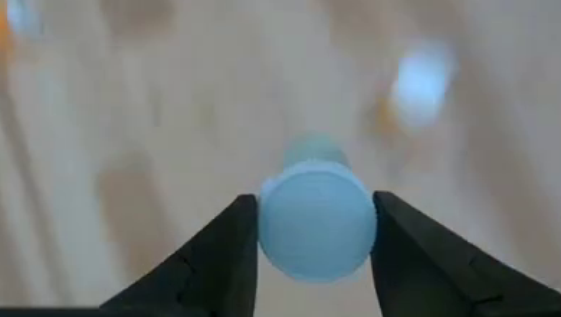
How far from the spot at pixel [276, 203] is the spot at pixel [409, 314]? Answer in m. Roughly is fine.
That's roughly 0.03m.

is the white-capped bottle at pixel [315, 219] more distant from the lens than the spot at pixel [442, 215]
No.

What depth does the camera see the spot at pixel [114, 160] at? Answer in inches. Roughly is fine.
Estimated at 12in.

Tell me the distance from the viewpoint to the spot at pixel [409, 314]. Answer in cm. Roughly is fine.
Maybe 8cm.

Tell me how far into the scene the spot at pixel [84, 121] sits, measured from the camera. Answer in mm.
299mm, roughly.

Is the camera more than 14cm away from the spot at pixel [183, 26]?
Yes.

